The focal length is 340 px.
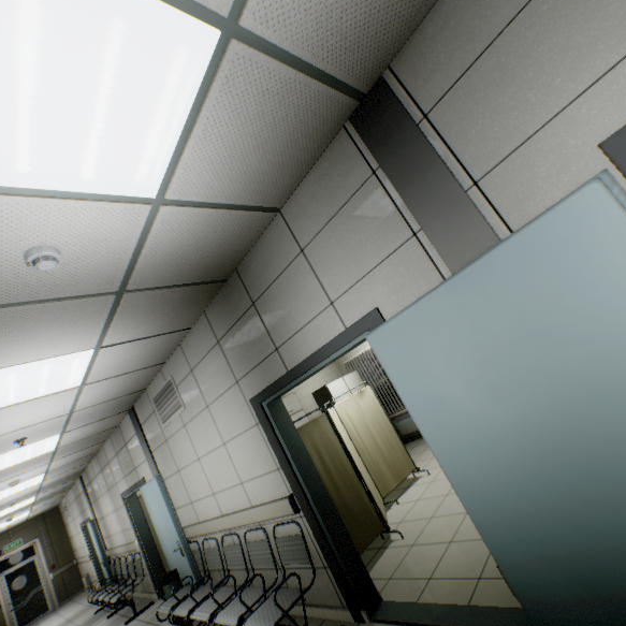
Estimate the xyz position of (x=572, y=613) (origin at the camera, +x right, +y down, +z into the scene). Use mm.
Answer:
(1340, 1550, 1715)

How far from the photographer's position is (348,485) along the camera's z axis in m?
4.13

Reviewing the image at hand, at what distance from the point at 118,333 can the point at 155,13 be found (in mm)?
2716

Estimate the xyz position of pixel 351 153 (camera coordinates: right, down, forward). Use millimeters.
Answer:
(256, -1052, 2278)

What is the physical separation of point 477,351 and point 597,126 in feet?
3.65

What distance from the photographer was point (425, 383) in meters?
2.06

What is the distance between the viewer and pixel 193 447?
15.2ft

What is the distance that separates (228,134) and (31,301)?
172cm

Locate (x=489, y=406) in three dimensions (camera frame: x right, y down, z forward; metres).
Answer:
(0.94, 0.50, 1.81)

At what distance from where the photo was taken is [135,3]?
1216 mm

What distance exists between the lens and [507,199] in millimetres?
1724

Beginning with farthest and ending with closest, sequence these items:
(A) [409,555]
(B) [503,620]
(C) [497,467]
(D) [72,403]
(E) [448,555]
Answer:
(D) [72,403] > (A) [409,555] > (E) [448,555] > (B) [503,620] > (C) [497,467]

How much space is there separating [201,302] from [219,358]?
0.66m

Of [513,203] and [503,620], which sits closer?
[513,203]

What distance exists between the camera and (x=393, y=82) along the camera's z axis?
2.01 metres

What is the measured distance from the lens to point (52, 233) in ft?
6.24

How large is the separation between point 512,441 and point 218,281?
273 centimetres

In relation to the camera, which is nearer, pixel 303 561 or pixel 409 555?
pixel 303 561

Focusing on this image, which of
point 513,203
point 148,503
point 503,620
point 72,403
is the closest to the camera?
point 513,203

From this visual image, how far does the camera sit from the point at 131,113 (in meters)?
1.54

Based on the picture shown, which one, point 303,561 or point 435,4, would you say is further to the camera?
point 303,561

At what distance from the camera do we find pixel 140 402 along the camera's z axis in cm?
569

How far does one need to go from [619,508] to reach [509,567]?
2.52 ft
